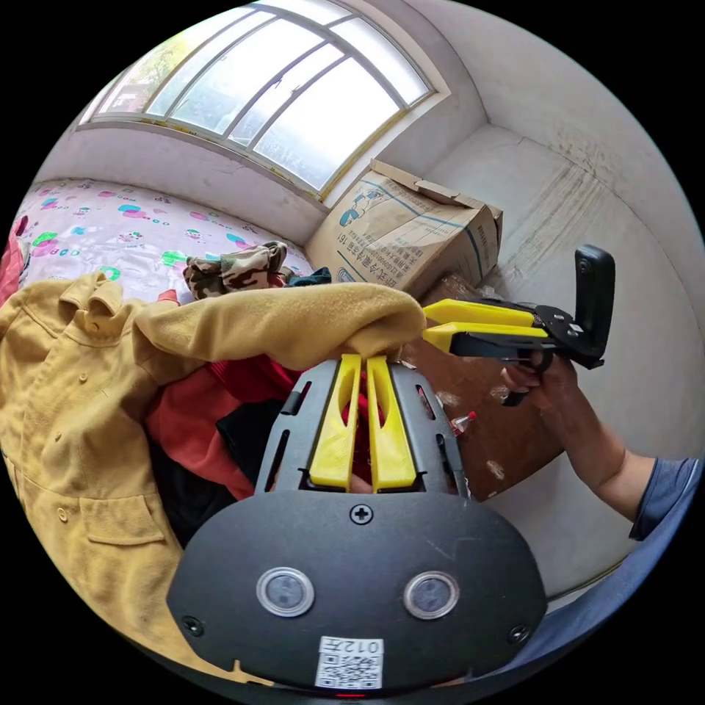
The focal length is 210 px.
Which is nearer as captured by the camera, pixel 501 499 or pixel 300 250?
pixel 501 499

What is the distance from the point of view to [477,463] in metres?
0.772

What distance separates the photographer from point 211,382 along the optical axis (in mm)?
282

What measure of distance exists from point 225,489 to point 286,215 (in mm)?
1817

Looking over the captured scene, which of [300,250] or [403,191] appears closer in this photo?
[403,191]

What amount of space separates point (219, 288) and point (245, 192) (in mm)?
1263

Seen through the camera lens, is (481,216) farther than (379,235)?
No

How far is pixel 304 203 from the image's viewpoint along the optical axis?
54.02 inches

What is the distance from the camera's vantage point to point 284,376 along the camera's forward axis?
270mm

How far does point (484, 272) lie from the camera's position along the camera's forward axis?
1155mm

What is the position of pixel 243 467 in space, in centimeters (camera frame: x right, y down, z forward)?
(-15.7, 15.4, 23.9)

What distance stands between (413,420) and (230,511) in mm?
73

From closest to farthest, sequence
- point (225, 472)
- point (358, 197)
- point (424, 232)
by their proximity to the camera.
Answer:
1. point (225, 472)
2. point (424, 232)
3. point (358, 197)

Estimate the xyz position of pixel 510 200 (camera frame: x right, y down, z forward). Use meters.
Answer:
(1.269, -1.293, 1.098)

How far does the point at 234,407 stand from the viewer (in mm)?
281

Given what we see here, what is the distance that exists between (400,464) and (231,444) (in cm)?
27.2

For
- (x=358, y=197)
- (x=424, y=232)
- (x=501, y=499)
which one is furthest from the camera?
(x=358, y=197)

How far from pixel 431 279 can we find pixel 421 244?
18.4 cm

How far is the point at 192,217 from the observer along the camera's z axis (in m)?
0.795

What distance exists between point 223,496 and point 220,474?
1.97 inches

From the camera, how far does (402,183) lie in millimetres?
1055

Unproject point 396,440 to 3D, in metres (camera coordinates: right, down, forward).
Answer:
(0.015, 0.032, 0.075)

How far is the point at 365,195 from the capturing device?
3.960 feet
